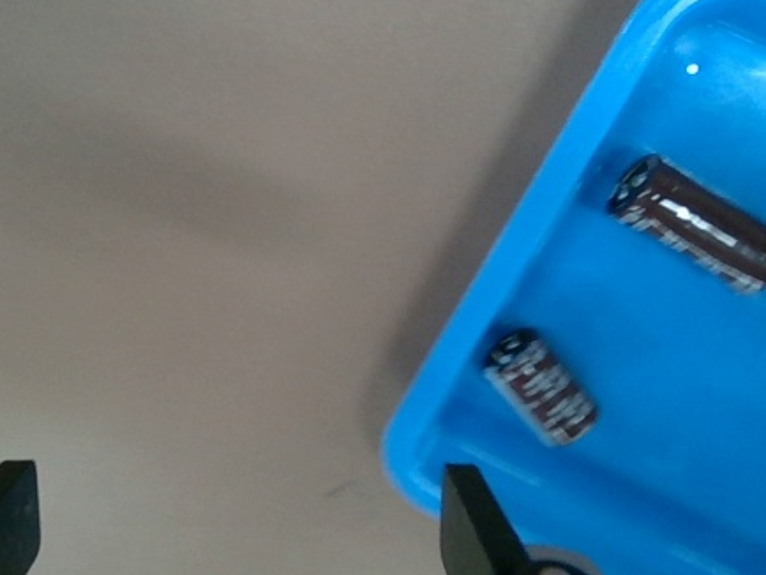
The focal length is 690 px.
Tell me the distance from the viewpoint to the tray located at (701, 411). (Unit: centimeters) 30.6 cm
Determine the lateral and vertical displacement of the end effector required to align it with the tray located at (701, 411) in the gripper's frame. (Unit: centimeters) 19.9 cm to the right, 2.7 cm down
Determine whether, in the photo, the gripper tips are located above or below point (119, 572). above
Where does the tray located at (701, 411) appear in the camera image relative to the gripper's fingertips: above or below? above
